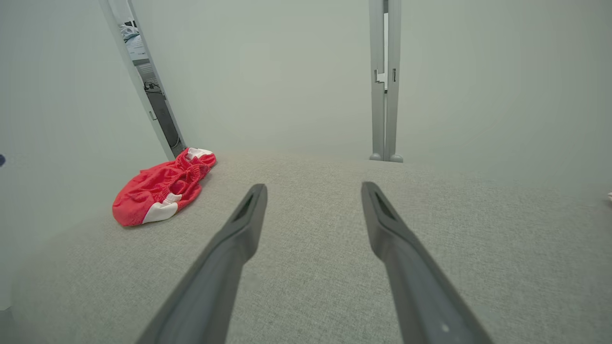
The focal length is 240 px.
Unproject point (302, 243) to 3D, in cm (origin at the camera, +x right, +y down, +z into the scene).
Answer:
(-0.3, 8.9, 29.2)

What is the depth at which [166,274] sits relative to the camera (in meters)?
0.293

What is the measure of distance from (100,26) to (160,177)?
71.7cm

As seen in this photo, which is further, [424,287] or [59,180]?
[59,180]

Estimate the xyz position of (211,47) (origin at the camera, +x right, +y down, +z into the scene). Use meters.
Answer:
(-0.366, -0.485, 0.918)

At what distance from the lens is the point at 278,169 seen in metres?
0.494

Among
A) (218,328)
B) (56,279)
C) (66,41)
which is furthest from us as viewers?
(66,41)

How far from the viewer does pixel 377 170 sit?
43.7 cm

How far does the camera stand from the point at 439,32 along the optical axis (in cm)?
57.9

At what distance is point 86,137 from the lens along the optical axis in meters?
0.776

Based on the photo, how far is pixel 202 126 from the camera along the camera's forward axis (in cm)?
116.9

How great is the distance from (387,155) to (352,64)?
1.018 ft

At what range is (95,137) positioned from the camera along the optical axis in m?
0.797

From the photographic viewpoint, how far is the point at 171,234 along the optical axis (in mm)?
356

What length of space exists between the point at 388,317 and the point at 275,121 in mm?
833

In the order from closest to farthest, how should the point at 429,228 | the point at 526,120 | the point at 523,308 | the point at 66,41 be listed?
the point at 523,308, the point at 429,228, the point at 526,120, the point at 66,41

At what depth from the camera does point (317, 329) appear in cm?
20.6

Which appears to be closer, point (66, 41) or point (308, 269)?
point (308, 269)

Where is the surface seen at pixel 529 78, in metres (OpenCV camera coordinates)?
(0.527, -0.220, 0.536)

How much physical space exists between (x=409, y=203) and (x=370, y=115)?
0.491 meters

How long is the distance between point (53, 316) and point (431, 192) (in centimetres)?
53.0

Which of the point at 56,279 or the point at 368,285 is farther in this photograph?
the point at 56,279

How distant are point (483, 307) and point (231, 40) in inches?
38.99
